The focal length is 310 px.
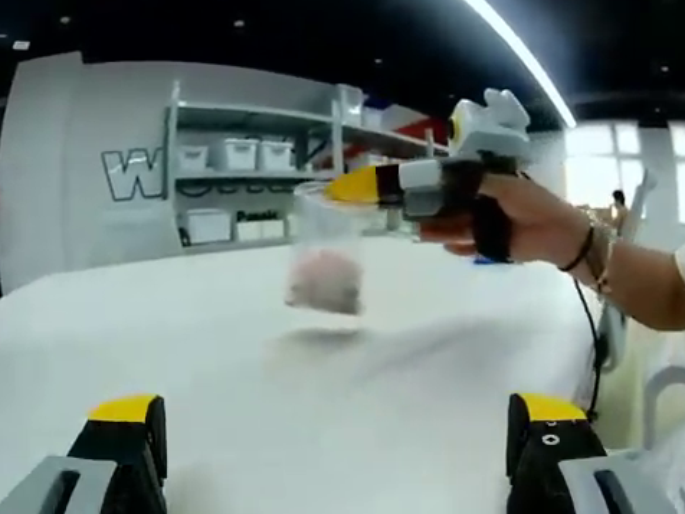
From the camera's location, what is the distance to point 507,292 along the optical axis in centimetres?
39.5

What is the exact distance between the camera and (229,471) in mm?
108

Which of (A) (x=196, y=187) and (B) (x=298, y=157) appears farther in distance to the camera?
(B) (x=298, y=157)

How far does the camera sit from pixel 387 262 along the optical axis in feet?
2.32

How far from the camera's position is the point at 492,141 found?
0.709ft

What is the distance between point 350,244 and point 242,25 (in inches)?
117.74

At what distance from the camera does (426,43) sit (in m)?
2.70

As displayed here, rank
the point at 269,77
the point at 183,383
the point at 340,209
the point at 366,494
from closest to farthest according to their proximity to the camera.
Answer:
the point at 366,494, the point at 183,383, the point at 340,209, the point at 269,77

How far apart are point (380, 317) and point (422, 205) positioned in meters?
0.14

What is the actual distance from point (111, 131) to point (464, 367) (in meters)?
3.06

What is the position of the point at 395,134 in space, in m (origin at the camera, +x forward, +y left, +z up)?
(3.171, -0.588, 1.362)

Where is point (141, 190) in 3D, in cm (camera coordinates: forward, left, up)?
(226.2, 179.5, 61.1)

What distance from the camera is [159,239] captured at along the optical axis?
4.022ft

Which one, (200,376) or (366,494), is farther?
(200,376)

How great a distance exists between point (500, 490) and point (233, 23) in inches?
126.32

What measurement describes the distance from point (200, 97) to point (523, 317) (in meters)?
3.23

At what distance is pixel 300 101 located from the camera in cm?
327.4

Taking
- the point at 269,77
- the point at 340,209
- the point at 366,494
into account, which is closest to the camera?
the point at 366,494

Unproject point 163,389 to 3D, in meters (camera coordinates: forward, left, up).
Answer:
(0.173, 0.126, -0.093)

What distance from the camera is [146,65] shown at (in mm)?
2092

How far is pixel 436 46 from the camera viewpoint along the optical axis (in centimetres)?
273.5

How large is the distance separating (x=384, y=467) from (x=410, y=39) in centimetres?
358.8

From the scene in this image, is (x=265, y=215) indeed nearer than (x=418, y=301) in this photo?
No
